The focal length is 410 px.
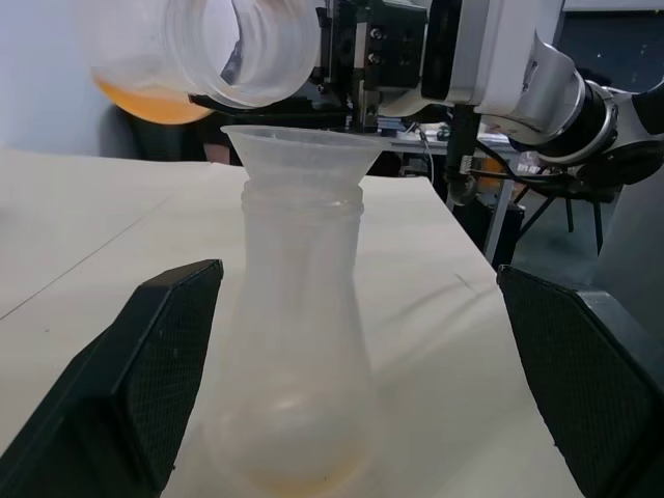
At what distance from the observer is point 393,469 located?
0.650 feet

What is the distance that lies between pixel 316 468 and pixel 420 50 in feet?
0.624

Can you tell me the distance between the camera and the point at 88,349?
0.064 m

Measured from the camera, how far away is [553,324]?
0.077 meters

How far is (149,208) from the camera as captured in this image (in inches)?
20.97

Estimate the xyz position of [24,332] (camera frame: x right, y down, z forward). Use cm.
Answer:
(-21.1, 5.6, 27.9)

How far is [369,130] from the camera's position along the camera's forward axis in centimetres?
16.2

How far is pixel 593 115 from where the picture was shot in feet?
0.915

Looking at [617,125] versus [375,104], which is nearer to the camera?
[375,104]

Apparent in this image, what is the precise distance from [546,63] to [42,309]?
1.263 ft

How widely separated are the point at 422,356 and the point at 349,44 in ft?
0.683

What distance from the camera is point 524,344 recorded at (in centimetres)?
8.7

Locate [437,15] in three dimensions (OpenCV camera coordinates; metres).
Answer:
(0.041, -0.091, 0.156)

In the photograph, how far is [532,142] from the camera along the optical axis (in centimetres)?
28.5

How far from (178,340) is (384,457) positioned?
167mm

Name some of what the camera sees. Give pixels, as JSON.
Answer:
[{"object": "clear funnel", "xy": [302, 156]}, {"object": "clear cone-shaped bottle", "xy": [302, 343]}]

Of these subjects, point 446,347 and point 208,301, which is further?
point 446,347

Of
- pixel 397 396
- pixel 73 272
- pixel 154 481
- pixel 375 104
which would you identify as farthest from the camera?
pixel 73 272
